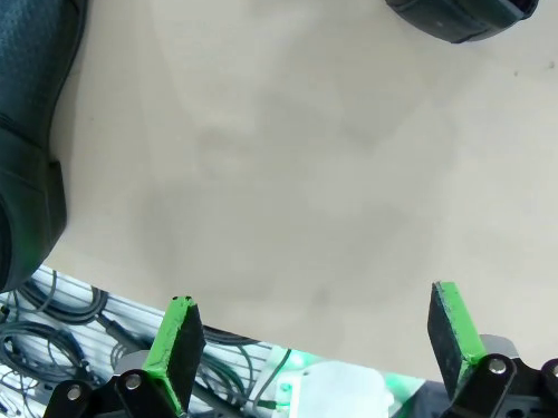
Camera distance of the spot at <342, 273>? 0.294 m
I want to know how far the spot at <118, 75> is from the camera. 0.234 m
Tell me how far into the scene the spot at <544, 198> sits, measured from the camera. 0.244 m
Distance of the spot at <516, 28> from camera < 0.3 m? Answer yes or no. yes
Looking at this photo, is the spot at <461, 338> or the spot at <457, 84> farther from where the picture was taken? the spot at <457, 84>
Camera distance of the spot at <54, 89>? 0.220 m
What's the as-the-crow-flies distance from the spot at <118, 75> to the spot at <54, 89>? 0.043 m
How far are the spot at <461, 338> and the spot at <544, 198> from each other? 0.204 m
